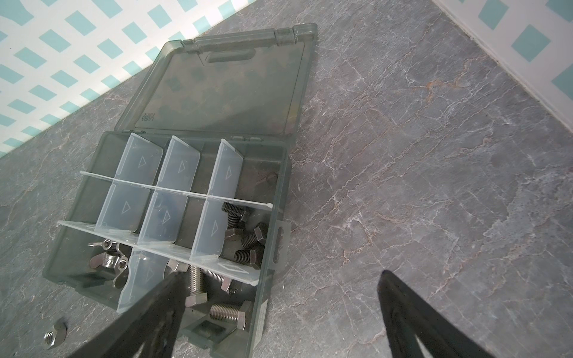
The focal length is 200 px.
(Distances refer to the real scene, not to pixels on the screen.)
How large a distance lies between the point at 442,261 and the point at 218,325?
231 mm

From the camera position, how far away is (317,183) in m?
0.245

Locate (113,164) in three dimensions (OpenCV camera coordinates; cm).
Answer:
(-26.9, -1.0, 32.0)

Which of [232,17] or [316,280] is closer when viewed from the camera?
[316,280]

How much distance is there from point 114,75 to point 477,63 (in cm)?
64.5

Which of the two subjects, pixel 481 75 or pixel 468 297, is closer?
pixel 468 297

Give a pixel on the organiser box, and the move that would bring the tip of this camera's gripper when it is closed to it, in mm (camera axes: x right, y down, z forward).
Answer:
[280,186], offset (0, -36, 113)

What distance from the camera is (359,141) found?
24.7 centimetres

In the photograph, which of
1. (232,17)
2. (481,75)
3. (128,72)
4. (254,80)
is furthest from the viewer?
(128,72)

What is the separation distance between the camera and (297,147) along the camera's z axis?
0.267 m

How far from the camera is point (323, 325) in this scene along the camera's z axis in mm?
201

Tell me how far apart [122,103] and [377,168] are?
0.476 meters

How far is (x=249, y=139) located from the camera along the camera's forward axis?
23.7cm

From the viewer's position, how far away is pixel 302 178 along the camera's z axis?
0.827 feet

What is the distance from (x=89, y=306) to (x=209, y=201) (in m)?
0.253

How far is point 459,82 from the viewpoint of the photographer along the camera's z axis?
235 millimetres

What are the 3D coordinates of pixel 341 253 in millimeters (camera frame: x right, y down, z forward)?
(65, 82, 216)

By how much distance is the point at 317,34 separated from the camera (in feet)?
0.986
